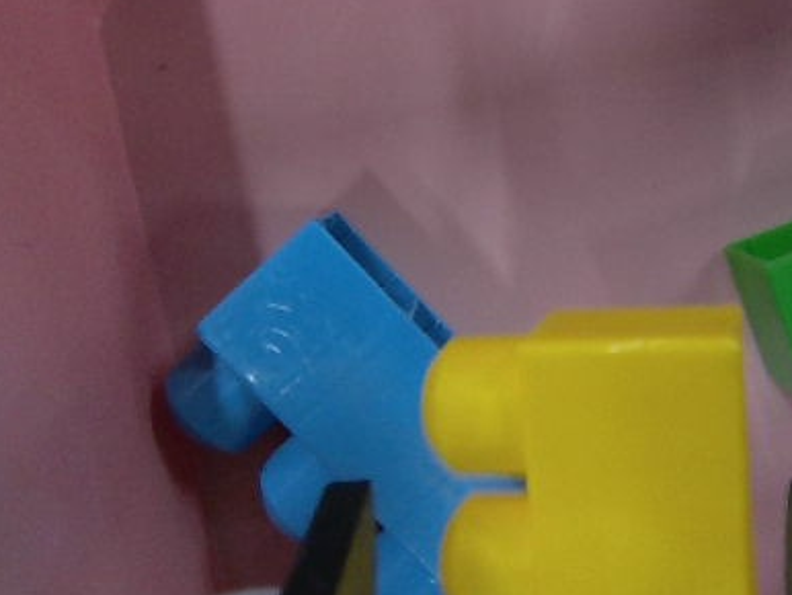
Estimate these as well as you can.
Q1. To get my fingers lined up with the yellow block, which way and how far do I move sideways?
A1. Right by 0.3 cm.

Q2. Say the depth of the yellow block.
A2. Around 14.6 cm.

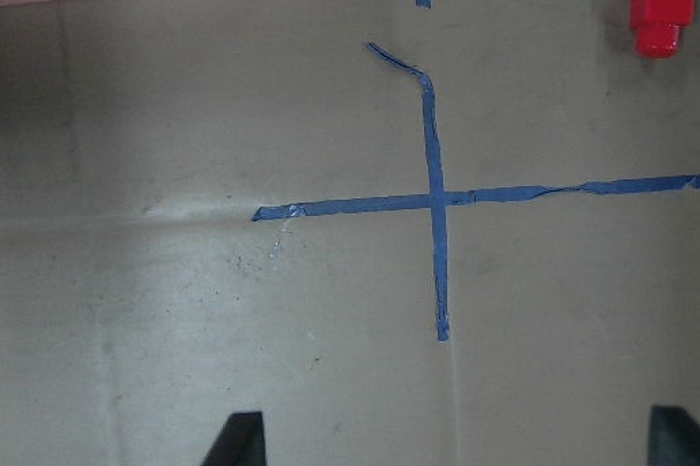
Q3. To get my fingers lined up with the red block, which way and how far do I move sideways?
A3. Right by 15.1 cm.

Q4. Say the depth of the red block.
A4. Around 40.5 cm.

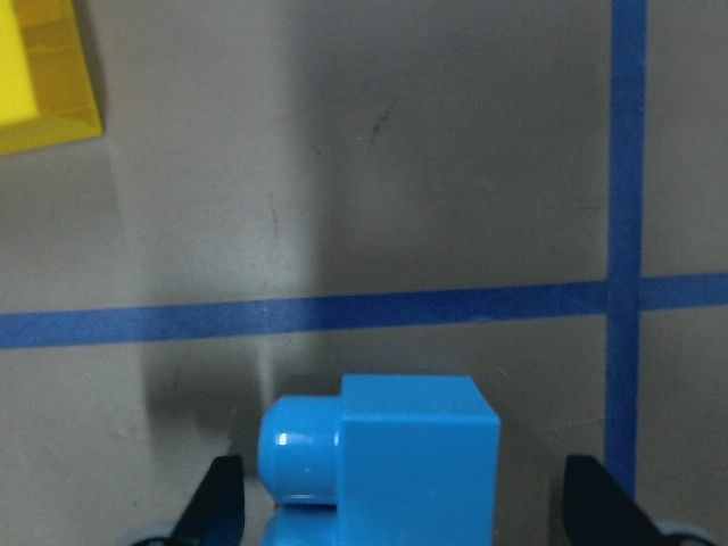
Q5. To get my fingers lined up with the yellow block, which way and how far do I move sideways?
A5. Left by 8.3 cm.

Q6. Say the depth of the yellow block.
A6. Around 11.6 cm.

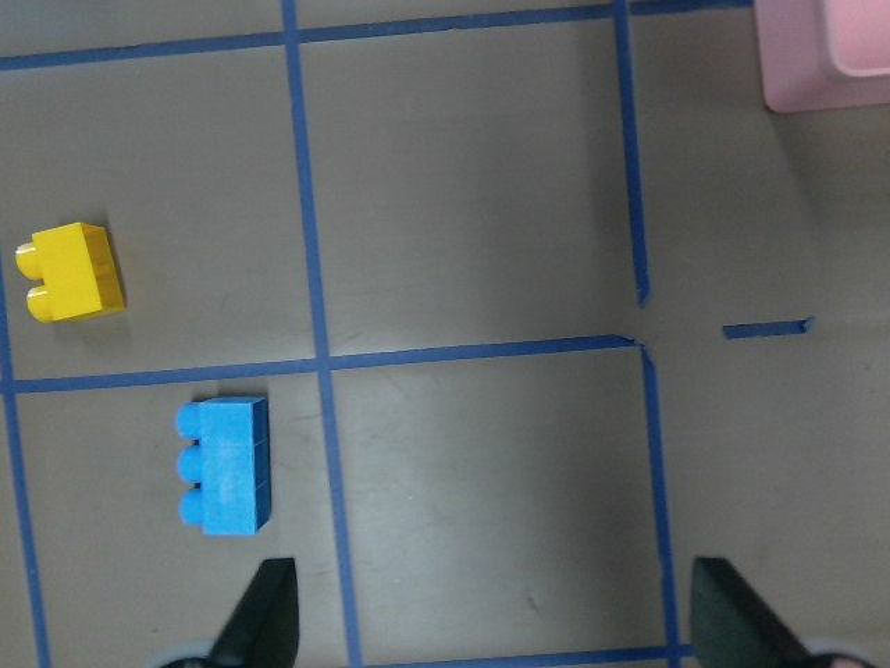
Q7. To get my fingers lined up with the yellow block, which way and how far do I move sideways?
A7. Left by 27.8 cm.

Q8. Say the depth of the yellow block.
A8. Around 44.9 cm.

